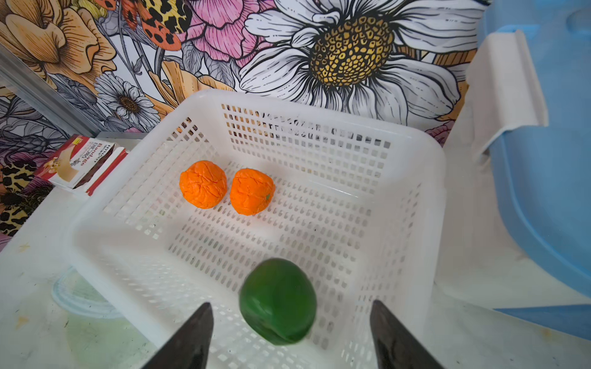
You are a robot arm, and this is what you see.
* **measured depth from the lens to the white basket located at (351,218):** 29.5 centimetres
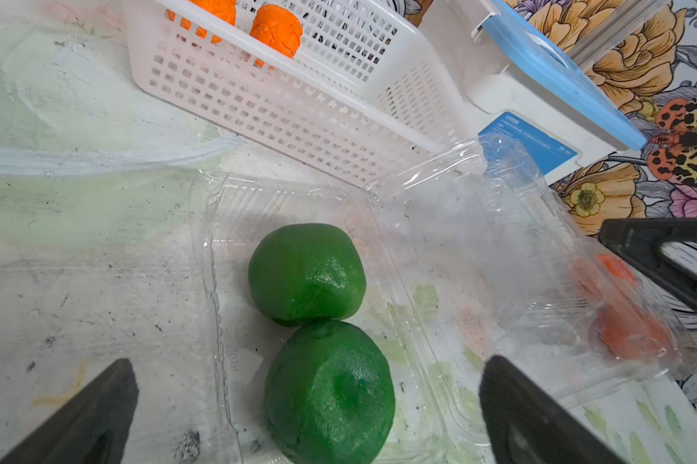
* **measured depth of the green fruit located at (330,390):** 18.7 centimetres
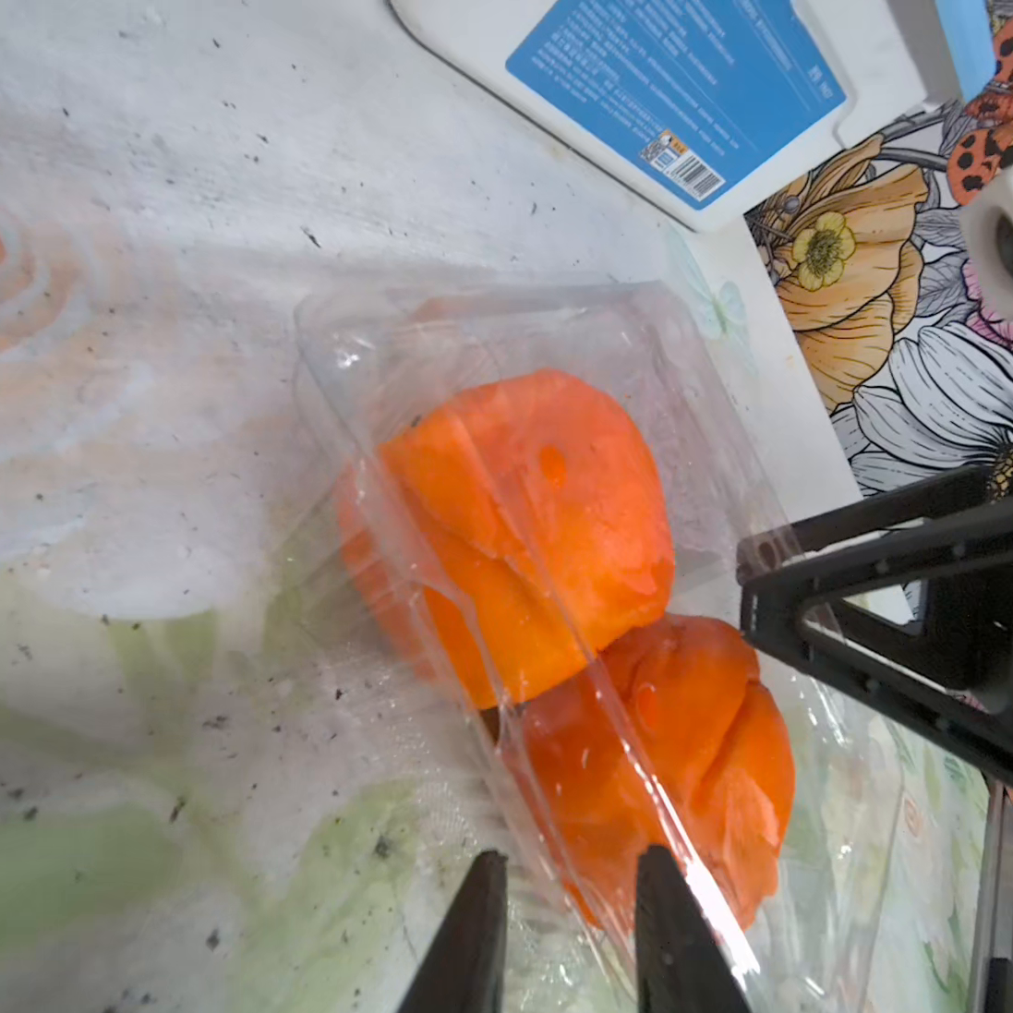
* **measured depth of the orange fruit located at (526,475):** 12.9 centimetres
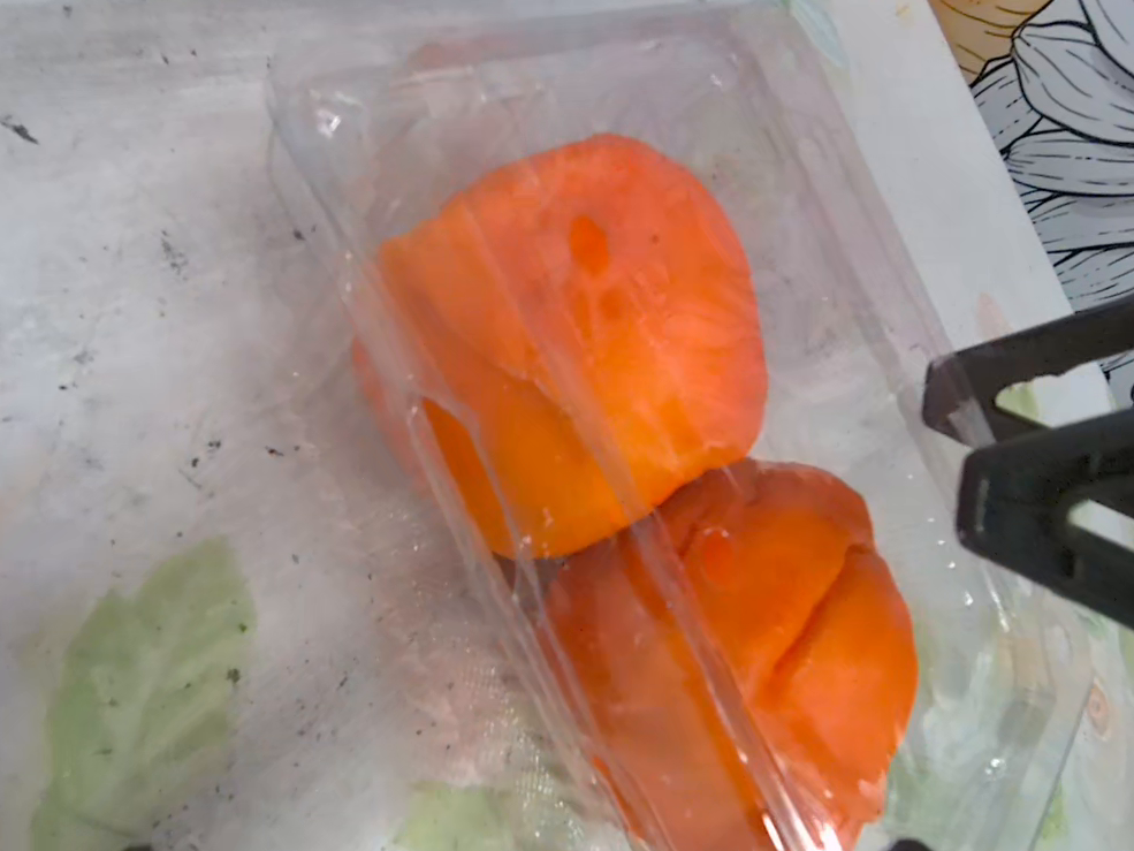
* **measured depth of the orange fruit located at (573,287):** 13.9 centimetres
